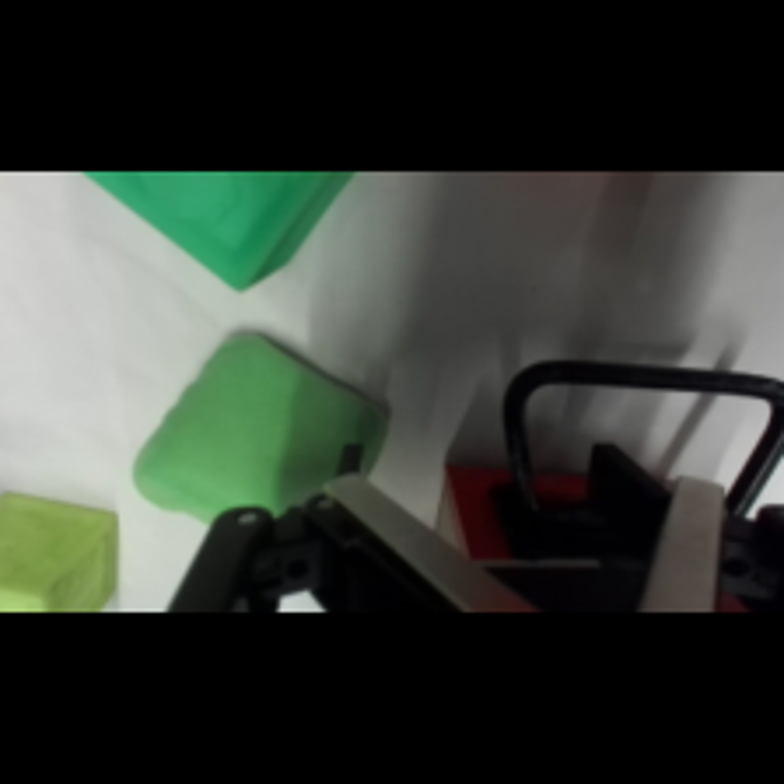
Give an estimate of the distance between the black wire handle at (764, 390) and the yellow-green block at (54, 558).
30.2 cm
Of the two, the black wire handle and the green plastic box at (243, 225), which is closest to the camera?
the green plastic box
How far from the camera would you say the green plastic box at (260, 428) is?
16.8 cm
